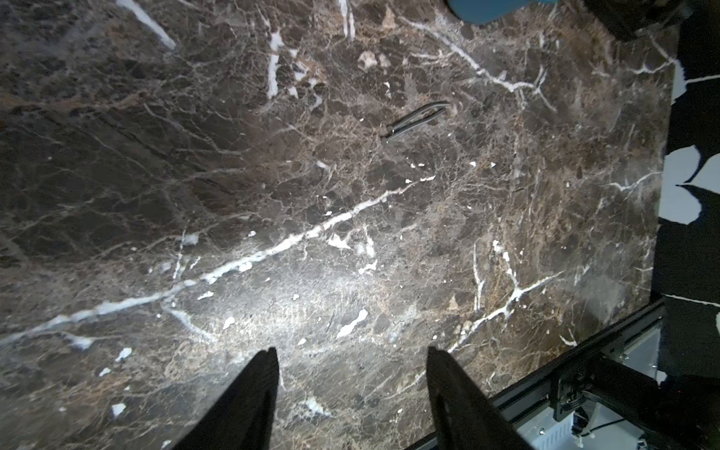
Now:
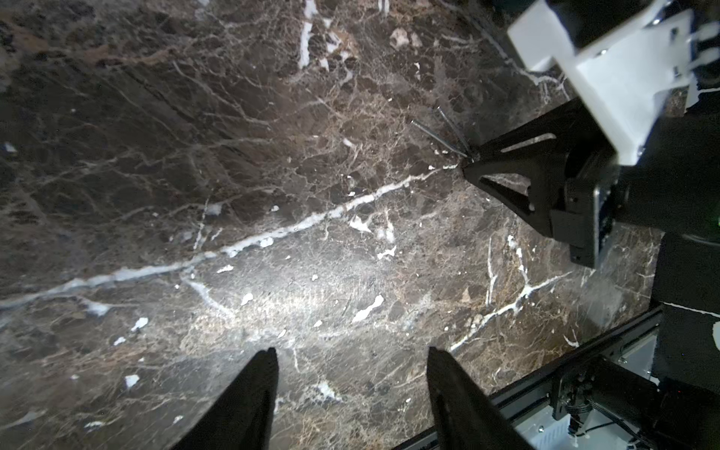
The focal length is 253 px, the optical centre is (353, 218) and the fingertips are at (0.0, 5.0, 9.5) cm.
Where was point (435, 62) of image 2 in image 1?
[405, 80]
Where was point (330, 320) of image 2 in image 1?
[314, 337]
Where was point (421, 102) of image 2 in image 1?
[394, 119]
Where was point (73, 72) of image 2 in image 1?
[48, 123]
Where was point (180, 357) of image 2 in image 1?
[165, 383]
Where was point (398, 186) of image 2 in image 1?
[375, 202]
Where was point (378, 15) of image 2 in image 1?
[344, 41]
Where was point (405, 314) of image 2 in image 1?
[391, 326]
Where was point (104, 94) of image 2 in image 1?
[78, 140]
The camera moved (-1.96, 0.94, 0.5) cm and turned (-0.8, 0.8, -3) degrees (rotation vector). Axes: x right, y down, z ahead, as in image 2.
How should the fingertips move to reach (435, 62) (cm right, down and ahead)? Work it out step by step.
Match in image 1: (405, 80)
Lens distortion: small
Corrected for the turn = (405, 80) rotated by (0.8, -0.8, 3) degrees = (409, 79)
Parallax in x = 409 − 435 = -26 px
Pixels from centre = 409 − 353 = 56 px
Depth = (focal length × move right − pixels from centre × move ahead) / parallax = (253 × (-1.96) − 56 × 0.5) / (-26) = (-495.88 − 28) / (-26) = -523.88 / (-26) = 20.1 cm
Right of the camera ≈ 6.6 cm
Down from the camera ≈ -11.6 cm
Offset = (right, down, depth) − fingertips = (6.6, -11.6, 20.1) − (0.0, 5.0, 9.5) = (6.6, -16.6, 10.6) cm
Between the fingers? no
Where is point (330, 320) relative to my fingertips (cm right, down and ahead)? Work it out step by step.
Match in image 1: (314, 337)
Lens distortion: small
Corrected for the turn = (314, 337) rotated by (0.8, -0.8, 3) degrees = (305, 331)
Parallax in x = 305 − 330 = -25 px
Pixels from centre = 305 − 353 = -48 px
Depth = (focal length × move right − pixels from centre × move ahead) / parallax = (253 × (-1.96) − (-48) × 0.5) / (-25) = (-495.88 − (-24)) / (-25) = -471.88 / (-25) = 18.9 cm
Right of the camera ≈ -1.8 cm
Down from the camera ≈ 7.1 cm
Offset = (right, down, depth) − fingertips = (-1.8, 7.1, 18.9) − (0.0, 5.0, 9.5) = (-1.8, 2.1, 9.4) cm
Between the fingers? no
